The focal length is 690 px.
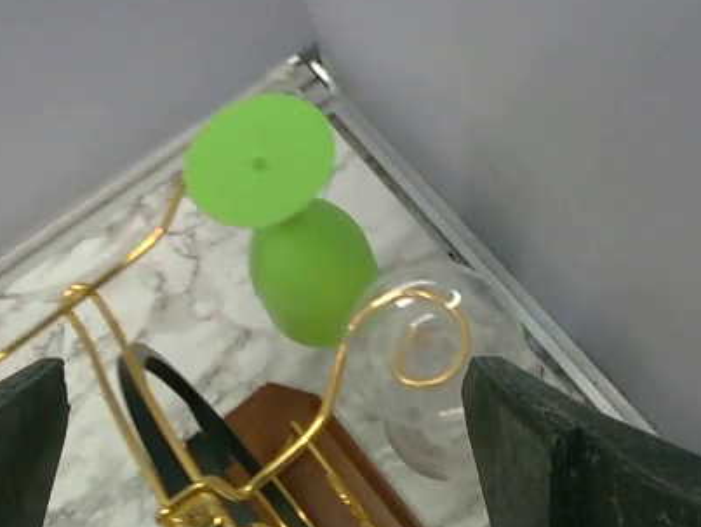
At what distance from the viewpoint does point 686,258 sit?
0.376m

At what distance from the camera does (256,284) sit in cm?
41.6

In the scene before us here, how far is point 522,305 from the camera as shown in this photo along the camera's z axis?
1.909 feet

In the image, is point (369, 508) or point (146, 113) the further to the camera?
point (146, 113)

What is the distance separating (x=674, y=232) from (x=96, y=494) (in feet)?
1.495

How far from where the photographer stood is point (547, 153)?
437 millimetres

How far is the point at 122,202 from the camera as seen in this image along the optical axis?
0.648 metres

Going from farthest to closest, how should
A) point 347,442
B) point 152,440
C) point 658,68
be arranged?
point 347,442 → point 658,68 → point 152,440

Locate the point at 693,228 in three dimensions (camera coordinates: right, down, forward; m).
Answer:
(0.171, -0.017, 0.356)

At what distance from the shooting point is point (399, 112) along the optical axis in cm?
61.3

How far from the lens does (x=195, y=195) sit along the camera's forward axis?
12.69 inches

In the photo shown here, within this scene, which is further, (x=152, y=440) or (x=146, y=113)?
(x=146, y=113)

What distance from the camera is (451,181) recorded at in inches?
23.65

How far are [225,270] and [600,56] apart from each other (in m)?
0.364

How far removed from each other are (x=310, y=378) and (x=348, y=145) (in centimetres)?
22.3

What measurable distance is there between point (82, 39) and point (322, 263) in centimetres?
30.5

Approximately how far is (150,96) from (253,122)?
0.326 metres

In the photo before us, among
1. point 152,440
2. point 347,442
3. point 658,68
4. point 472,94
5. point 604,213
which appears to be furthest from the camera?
point 347,442

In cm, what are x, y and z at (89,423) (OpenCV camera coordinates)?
(-22.1, 13.5, 55.9)

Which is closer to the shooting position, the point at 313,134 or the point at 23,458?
the point at 23,458

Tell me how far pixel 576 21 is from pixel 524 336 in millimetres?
282

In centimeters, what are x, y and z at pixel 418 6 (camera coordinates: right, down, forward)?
(4.4, -17.1, 46.4)

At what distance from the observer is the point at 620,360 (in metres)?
0.517
